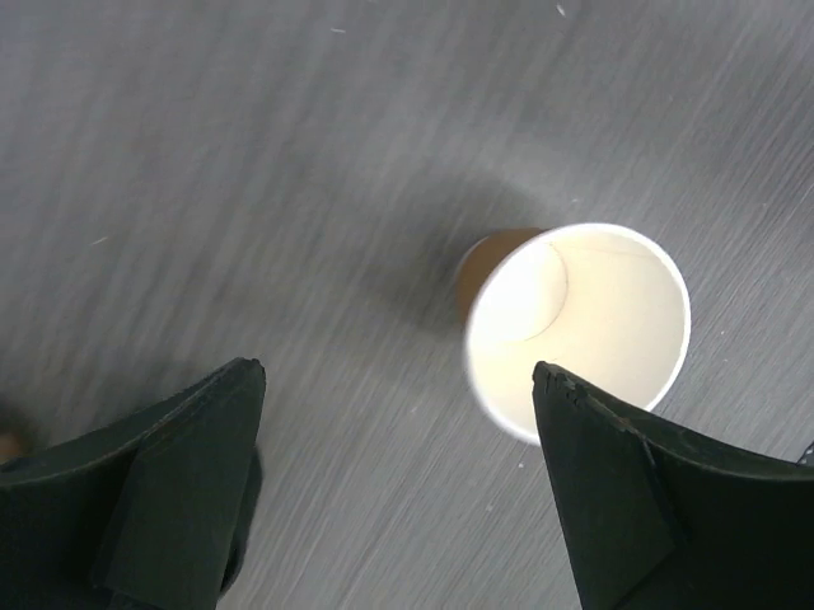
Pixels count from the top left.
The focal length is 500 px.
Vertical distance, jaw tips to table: 12.1 centimetres
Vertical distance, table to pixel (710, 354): 0.0 centimetres
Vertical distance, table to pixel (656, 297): 8.2 centimetres
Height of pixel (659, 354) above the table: 8.5 centimetres
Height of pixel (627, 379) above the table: 7.6 centimetres
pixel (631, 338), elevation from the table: 6.9 centimetres
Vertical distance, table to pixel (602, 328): 4.8 centimetres
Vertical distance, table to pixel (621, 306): 6.0 centimetres
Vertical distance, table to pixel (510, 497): 0.0 centimetres
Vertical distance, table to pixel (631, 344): 7.0 centimetres
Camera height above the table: 25.9 centimetres
